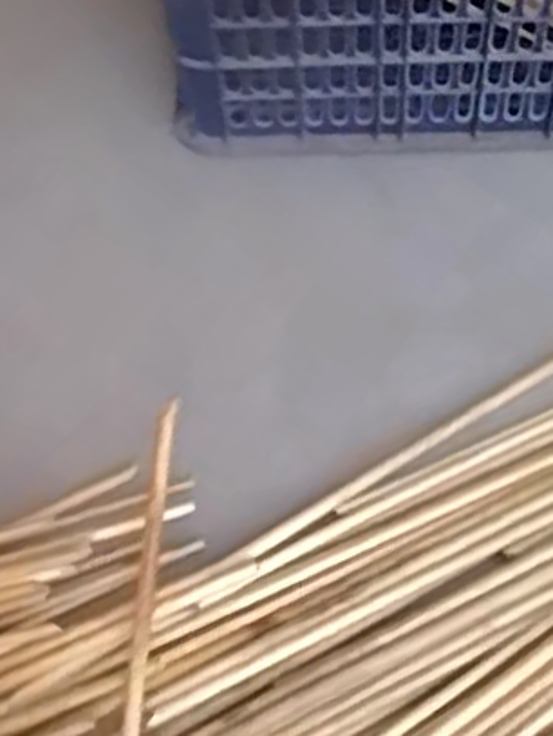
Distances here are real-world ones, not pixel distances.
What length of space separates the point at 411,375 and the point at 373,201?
0.469 feet

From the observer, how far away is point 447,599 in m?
0.644

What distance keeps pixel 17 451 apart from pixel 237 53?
1.132 feet

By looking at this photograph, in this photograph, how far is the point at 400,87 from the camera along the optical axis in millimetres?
784

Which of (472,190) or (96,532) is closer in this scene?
(96,532)

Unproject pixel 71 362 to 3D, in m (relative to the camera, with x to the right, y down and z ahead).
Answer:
(-0.157, -0.008, 0.853)

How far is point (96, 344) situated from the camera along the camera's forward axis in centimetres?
85.4

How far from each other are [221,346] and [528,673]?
1.152 ft

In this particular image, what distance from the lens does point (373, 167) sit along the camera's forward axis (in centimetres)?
83.5

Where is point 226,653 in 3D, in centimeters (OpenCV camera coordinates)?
(-2.5, 15.5, 63.0)

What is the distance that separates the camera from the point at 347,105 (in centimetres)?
80.7

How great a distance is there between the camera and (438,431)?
0.710 metres

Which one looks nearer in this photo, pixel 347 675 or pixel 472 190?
pixel 347 675

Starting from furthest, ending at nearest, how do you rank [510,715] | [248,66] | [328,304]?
1. [328,304]
2. [248,66]
3. [510,715]

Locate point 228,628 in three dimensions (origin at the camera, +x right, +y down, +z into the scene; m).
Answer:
(-0.025, 0.143, 0.638)

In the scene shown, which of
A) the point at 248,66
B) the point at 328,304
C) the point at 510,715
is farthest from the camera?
the point at 328,304

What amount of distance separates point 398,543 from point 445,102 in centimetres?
34.5

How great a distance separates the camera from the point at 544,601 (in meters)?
0.635

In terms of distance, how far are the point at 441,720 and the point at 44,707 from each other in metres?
0.213

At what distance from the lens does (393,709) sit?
0.611 meters

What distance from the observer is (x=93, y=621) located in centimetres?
62.3

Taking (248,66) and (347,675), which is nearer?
(347,675)

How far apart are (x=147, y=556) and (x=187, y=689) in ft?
0.248
